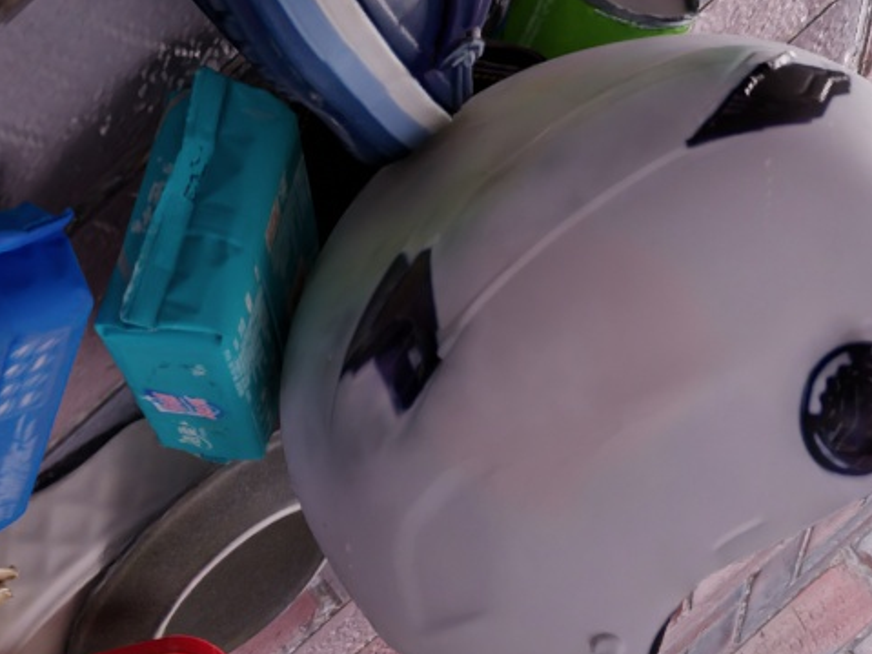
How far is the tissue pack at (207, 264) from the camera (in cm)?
58.3
